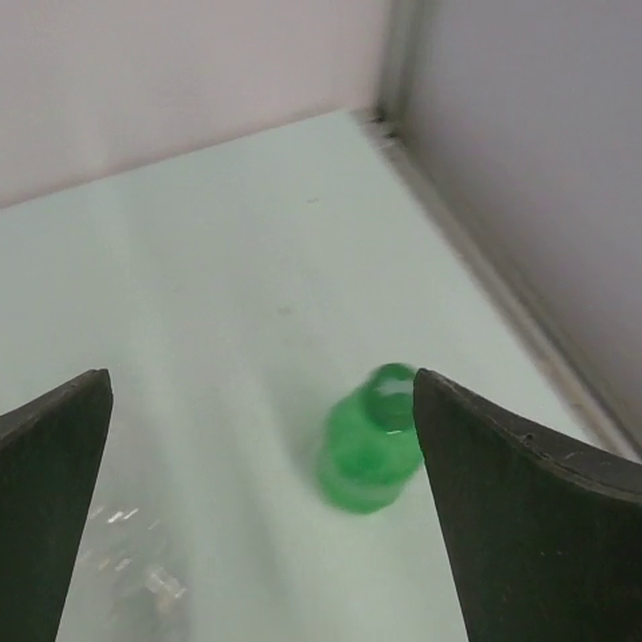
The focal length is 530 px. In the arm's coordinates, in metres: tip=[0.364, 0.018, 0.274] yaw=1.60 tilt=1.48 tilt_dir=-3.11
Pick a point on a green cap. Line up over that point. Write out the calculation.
Green cap: pixel (387, 391)
Where the gripper would land: (298, 552)
Offset right in the picture ≈ 0.051 m
Offset up in the picture ≈ 0.044 m
Picture right, in the arm's axes = (cos(yaw), sin(yaw)) = (cos(1.60), sin(1.60)) = (-0.029, 1.000)
Picture up, in the arm's axes = (-sin(yaw), cos(yaw)) = (-1.000, -0.029)
Move = offset right × picture right + offset up × picture up = 0.051 × (-0.029, 1.000) + 0.044 × (-1.000, -0.029) = (-0.045, 0.050) m
Goal = tip + move = (0.364, 0.018) + (-0.045, 0.050) = (0.319, 0.068) m
Distance to move = √((-0.045)² + 0.050²) = 0.067 m
Lined up before the move (within 0.02 m)? 0.067 ≥ 0.02, so no
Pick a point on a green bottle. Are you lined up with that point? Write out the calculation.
Green bottle: pixel (369, 455)
Where the gripper would land: (298, 552)
Offset right in the picture ≈ 0.045 m
Offset up in the picture ≈ 0.031 m
Picture right, in the arm's axes = (cos(yaw), sin(yaw)) = (cos(1.60), sin(1.60)) = (-0.029, 1.000)
Picture up, in the arm's axes = (-sin(yaw), cos(yaw)) = (-1.000, -0.029)
Move = offset right × picture right + offset up × picture up = 0.045 × (-0.029, 1.000) + 0.031 × (-1.000, -0.029) = (-0.032, 0.044) m
Goal = tip + move = (0.364, 0.018) + (-0.032, 0.044) = (0.332, 0.062) m
Distance to move = √((-0.032)² + 0.044²) = 0.054 m
Lined up (within 0.02 m)? 0.054 ≥ 0.02, so no
